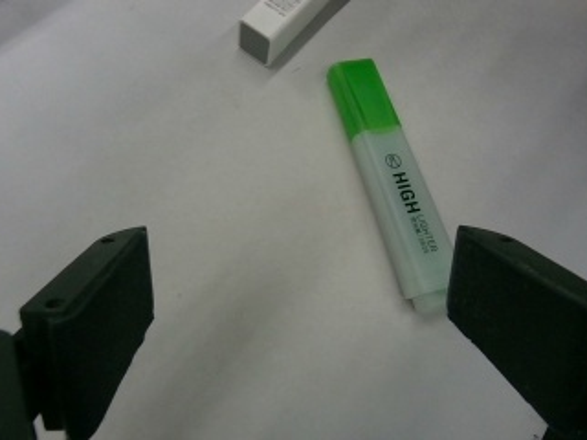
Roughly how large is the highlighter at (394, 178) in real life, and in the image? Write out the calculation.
Real size ≈ 11.8 cm
Edges: (353, 61), (440, 309)
Apparent size = √((440 − 353)² + (309 − 61)²) = 263 px
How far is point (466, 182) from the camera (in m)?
0.19
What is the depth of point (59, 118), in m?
0.18
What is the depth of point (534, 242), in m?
0.18
